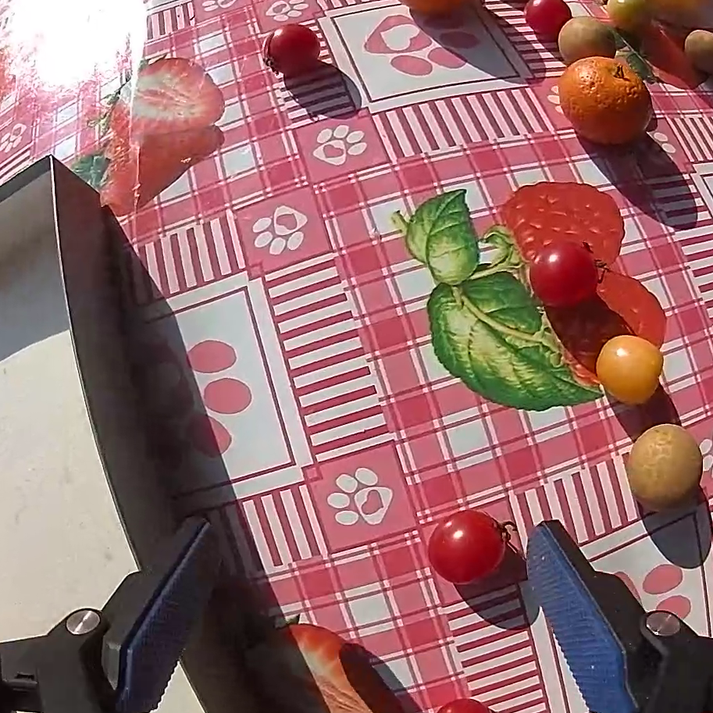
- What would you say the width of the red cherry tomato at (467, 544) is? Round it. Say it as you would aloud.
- two centimetres
